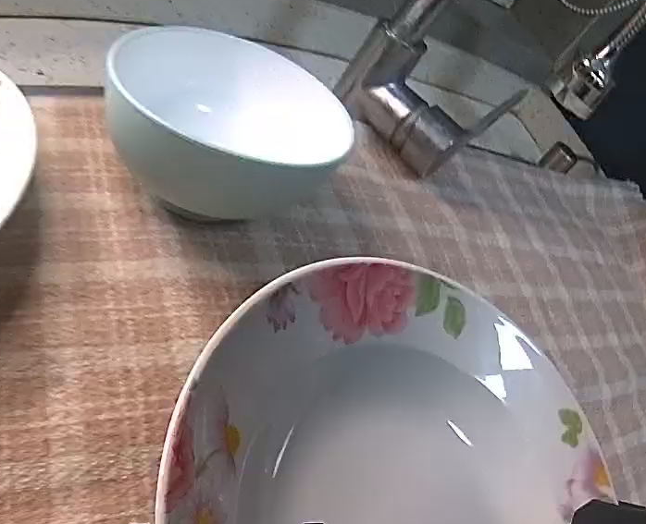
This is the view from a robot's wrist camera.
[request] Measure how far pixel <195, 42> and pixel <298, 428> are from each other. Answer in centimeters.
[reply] A string stretched from pixel <195, 42> to pixel <298, 428> would measure 19.5 cm.
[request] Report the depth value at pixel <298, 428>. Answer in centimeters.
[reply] The z-distance from the camera to pixel <298, 428> is 16.3 cm.
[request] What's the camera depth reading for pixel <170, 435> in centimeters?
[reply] From where the picture was taken, pixel <170, 435> is about 11.9 cm away.
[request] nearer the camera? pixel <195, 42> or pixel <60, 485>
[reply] Comparing pixel <195, 42> and pixel <60, 485>, the smaller distance from the camera belongs to pixel <60, 485>.
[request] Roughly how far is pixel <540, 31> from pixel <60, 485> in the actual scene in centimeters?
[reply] The straight-line distance between pixel <540, 31> and pixel <60, 485> is 70.9 cm.
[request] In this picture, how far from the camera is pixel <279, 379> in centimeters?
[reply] Measured from the camera, pixel <279, 379> is 15.9 cm away.
